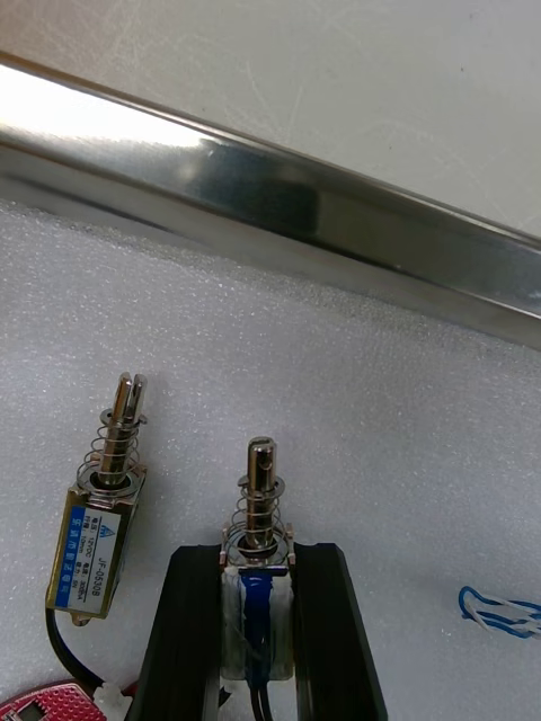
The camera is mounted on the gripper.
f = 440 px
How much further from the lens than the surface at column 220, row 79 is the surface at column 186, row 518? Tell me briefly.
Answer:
2.0cm, approximately.
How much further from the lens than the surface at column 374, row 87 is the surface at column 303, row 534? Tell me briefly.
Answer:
2.2cm, approximately.
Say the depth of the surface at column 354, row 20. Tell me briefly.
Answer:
8.8cm from the camera.
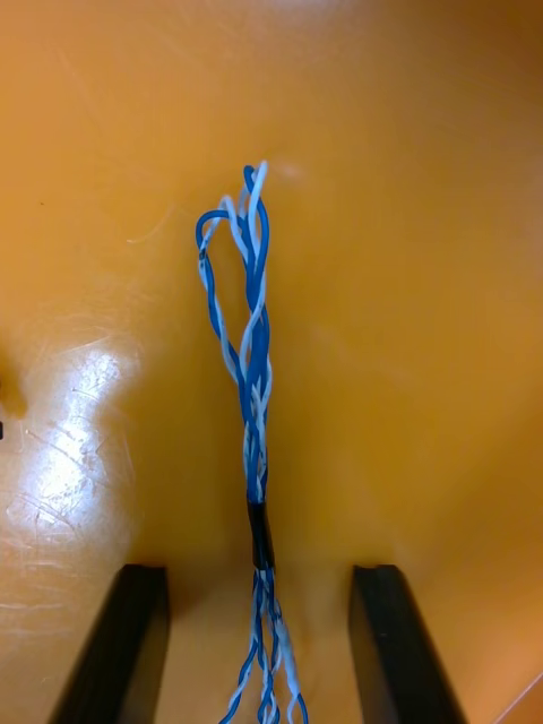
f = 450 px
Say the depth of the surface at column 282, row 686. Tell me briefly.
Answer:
11.2cm from the camera.
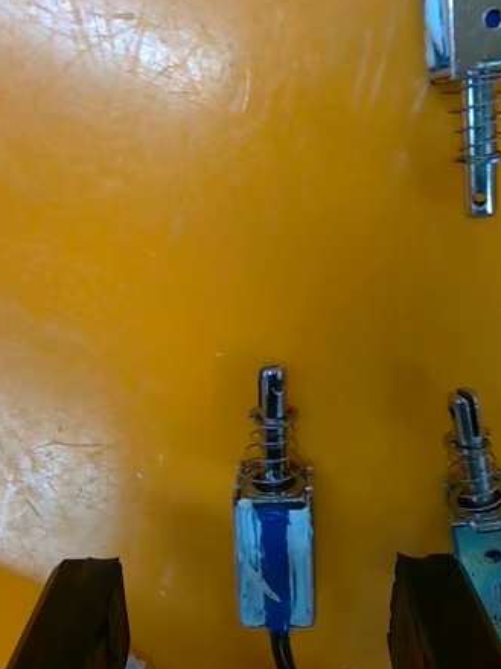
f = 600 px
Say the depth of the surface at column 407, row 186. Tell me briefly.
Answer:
10.7cm from the camera.
